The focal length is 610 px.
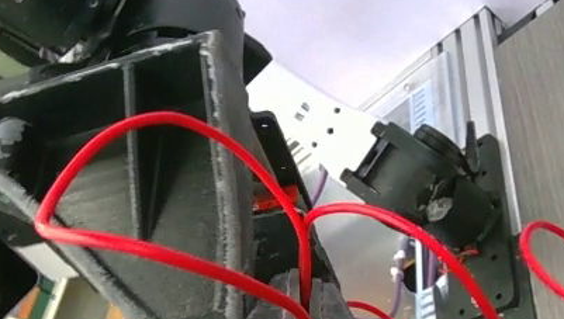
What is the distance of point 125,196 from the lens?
145 millimetres

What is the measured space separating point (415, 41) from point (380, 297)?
350 millimetres

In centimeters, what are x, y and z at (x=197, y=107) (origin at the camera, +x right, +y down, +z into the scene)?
(-2.1, -1.3, 15.7)

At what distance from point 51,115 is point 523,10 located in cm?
70.8

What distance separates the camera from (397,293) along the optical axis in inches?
24.28

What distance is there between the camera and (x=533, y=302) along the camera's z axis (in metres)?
0.479

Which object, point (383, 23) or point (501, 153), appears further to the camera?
point (383, 23)

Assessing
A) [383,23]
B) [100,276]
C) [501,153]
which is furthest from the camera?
[383,23]

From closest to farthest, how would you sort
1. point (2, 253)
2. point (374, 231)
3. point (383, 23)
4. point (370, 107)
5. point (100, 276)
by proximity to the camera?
1. point (100, 276)
2. point (2, 253)
3. point (374, 231)
4. point (383, 23)
5. point (370, 107)

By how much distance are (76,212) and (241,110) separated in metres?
0.047

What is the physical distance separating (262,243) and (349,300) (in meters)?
0.509

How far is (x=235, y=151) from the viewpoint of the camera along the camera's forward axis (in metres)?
0.135

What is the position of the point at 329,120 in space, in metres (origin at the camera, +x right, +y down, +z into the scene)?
(0.041, -0.032, 0.514)

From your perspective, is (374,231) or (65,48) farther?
(374,231)

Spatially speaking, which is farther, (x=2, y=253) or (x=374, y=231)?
(x=374, y=231)

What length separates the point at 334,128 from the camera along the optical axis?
1.684 ft

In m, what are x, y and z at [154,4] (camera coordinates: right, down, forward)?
(-0.050, -0.061, 0.252)

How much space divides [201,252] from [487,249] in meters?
0.463

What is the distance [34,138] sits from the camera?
0.168 metres

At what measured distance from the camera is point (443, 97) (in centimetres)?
73.5

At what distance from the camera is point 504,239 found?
531 mm

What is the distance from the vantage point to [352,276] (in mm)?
707

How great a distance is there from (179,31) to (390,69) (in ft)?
2.069
